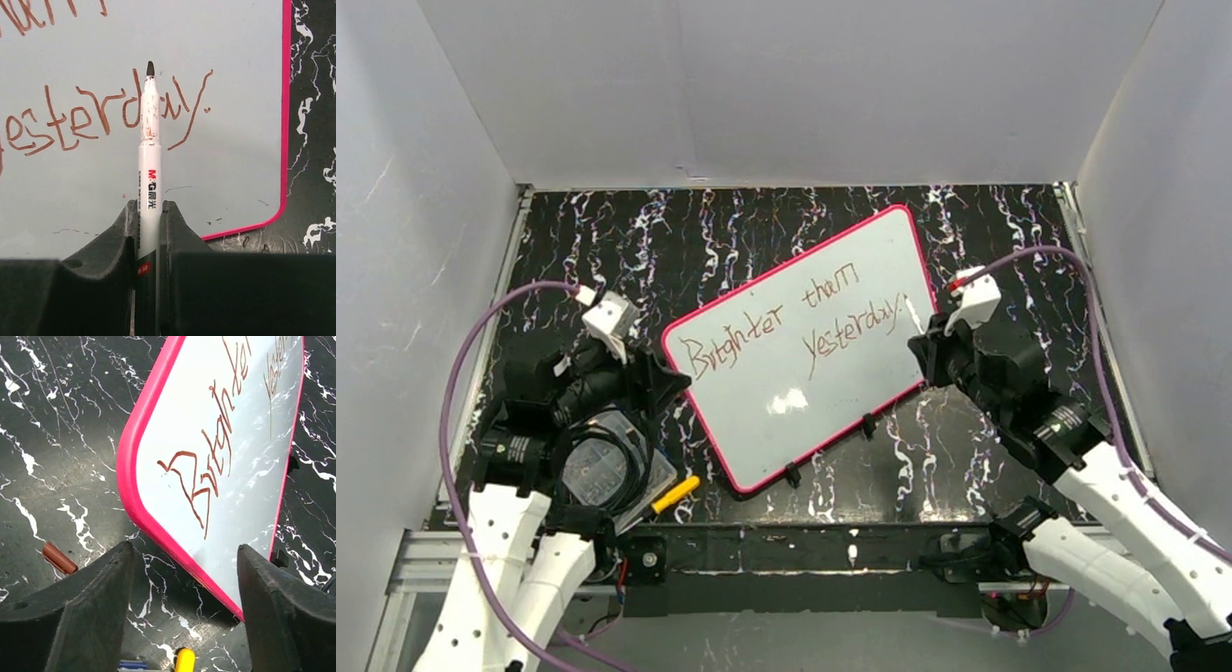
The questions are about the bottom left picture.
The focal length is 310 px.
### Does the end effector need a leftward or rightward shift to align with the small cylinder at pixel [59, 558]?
left

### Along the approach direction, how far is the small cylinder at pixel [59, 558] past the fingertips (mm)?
about 84 mm

